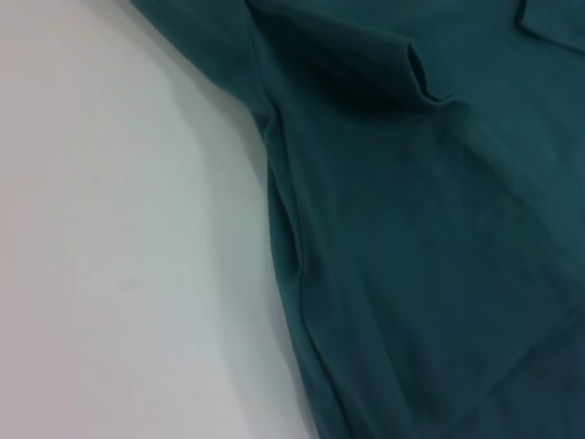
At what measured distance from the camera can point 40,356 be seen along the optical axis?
0.20 metres

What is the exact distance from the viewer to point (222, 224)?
0.781 feet

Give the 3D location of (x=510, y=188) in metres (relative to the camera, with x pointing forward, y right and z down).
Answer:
(0.272, 0.109, -0.017)

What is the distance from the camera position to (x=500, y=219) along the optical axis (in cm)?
26.5

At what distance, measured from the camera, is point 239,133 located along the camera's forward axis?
0.845 feet

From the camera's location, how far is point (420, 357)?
8.96 inches

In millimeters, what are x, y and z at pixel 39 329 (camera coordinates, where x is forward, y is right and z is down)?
(205, -90, 39)

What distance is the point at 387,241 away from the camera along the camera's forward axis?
0.25 meters

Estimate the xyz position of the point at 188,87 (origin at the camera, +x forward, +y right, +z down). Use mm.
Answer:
(261, -46, -63)

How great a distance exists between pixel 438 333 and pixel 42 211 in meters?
0.17

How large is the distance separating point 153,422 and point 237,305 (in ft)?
0.17

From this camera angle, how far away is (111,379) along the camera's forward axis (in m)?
0.20

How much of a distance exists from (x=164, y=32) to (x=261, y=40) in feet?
0.16

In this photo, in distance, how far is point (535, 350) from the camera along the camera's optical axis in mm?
243

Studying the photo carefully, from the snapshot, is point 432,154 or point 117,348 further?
point 432,154

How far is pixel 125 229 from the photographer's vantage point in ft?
0.75

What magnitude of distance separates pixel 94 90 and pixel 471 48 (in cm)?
20.3

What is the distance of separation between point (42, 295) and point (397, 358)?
140mm

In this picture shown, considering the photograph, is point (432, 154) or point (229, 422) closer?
point (229, 422)

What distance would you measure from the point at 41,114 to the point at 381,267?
0.522ft

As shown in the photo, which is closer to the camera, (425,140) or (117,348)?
(117,348)
